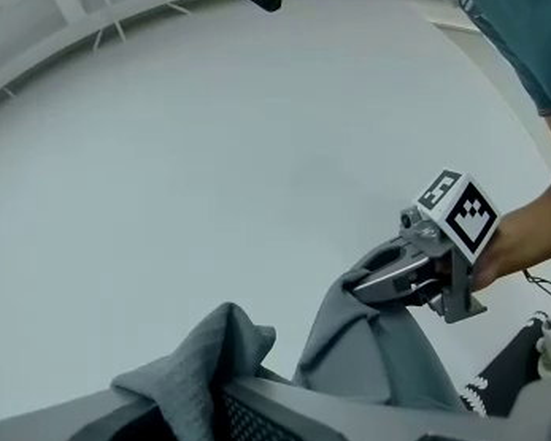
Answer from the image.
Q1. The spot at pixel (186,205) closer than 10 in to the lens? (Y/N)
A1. N

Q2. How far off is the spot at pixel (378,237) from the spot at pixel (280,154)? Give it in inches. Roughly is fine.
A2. About 16 in

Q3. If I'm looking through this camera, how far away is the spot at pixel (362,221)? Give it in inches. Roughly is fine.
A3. About 31 in

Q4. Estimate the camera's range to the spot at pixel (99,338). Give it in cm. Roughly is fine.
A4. About 54 cm

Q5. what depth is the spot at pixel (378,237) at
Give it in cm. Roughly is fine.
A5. About 78 cm

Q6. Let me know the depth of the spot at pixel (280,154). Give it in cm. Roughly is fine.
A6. About 82 cm

